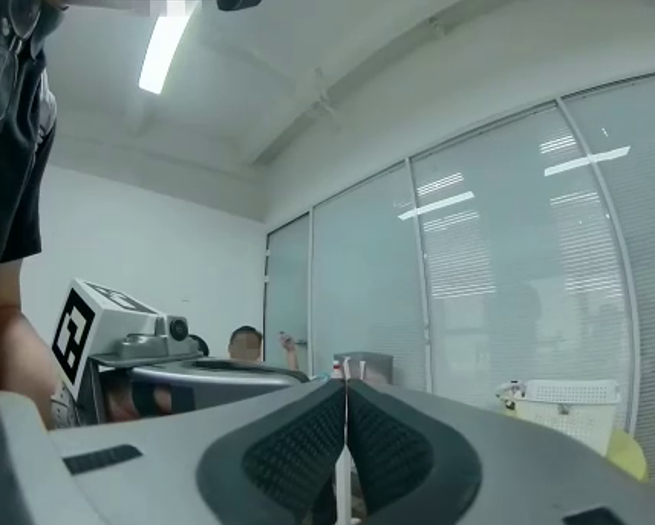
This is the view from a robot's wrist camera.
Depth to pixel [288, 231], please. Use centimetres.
267.8

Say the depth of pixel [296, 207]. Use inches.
102.6

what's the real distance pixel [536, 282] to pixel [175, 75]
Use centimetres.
358.2

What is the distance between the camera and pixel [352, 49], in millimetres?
1602

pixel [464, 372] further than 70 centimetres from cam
yep

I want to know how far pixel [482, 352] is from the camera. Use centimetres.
104.8

